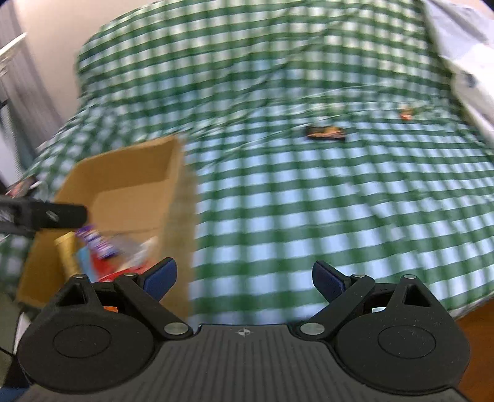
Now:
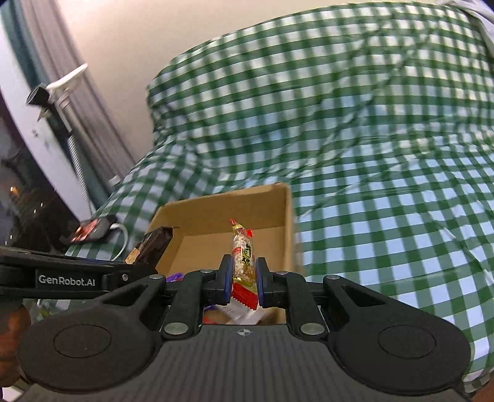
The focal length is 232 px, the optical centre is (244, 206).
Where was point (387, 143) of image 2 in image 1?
[298, 105]
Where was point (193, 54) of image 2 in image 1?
[121, 21]
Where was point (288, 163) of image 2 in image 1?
[198, 122]
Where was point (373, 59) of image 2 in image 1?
[293, 27]
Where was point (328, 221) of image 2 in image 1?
[226, 174]
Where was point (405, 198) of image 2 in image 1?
[309, 154]
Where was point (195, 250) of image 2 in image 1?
[105, 203]
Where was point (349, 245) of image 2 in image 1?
[245, 194]
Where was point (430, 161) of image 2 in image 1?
[342, 123]
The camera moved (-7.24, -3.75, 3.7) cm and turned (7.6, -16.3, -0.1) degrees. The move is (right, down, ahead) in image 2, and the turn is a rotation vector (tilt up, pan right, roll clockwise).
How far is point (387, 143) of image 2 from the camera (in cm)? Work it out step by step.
In image 1: (298, 105)
Lens distortion: too large to triangulate
Estimated depth ≈ 55.4 cm
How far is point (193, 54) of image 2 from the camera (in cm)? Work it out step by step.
In image 1: (121, 21)
Lens distortion: too large to triangulate
Estimated depth ≈ 62.1 cm
